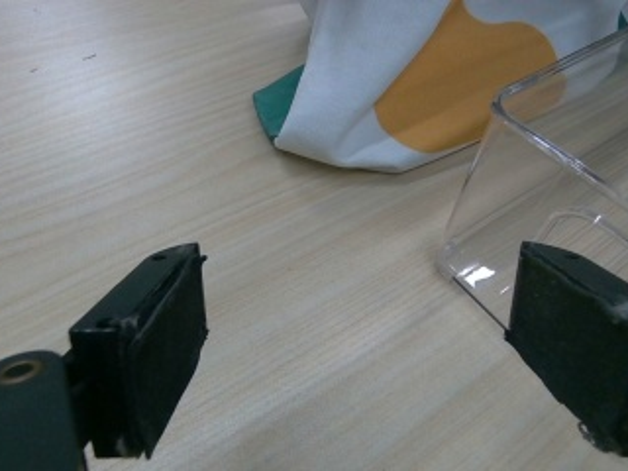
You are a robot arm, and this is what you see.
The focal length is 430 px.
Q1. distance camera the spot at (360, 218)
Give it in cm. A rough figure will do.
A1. 20 centimeters

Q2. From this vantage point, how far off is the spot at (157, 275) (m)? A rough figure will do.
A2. 0.08 meters

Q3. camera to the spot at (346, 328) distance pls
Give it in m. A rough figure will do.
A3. 0.16 meters

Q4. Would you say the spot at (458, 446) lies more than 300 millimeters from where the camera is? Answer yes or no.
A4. No

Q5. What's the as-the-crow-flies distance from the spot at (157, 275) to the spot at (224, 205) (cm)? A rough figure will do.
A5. 12 centimeters

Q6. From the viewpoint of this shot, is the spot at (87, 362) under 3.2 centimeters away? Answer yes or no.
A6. No

